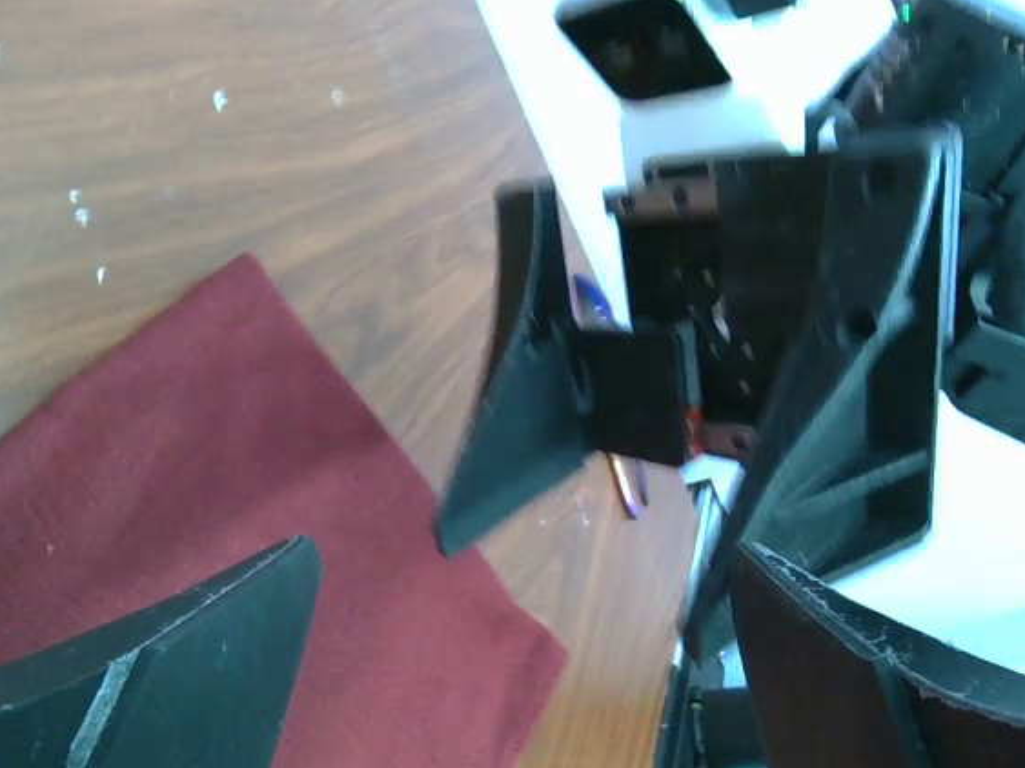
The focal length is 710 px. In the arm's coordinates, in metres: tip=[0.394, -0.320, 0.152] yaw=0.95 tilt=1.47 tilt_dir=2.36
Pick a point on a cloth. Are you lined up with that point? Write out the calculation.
Cloth: at (213, 441)
Going straight down, the gripper lands at: (134, 650)
Offset right in the image ~ 0.007 m
Offset up in the image ~ 0.076 m
Image right, in the arm's axes = (cos(yaw), sin(yaw)) = (cos(0.95), sin(0.95)) = (0.582, 0.813)
Image up, in the arm's axes = (-sin(yaw), cos(yaw)) = (-0.813, 0.582)
Move = offset right * image right + offset up * image up = 0.007 * (0.582, 0.813) + 0.076 * (-0.813, 0.582) = (-0.058, 0.050) m
New position = tip + move = (0.394, -0.320) + (-0.058, 0.050) = (0.336, -0.270) m
Distance to move = sqrt((-0.058)**2 + 0.050**2) = 0.077 m
Lined up (within 0.02 m)? 0.077 >= 0.02, so no
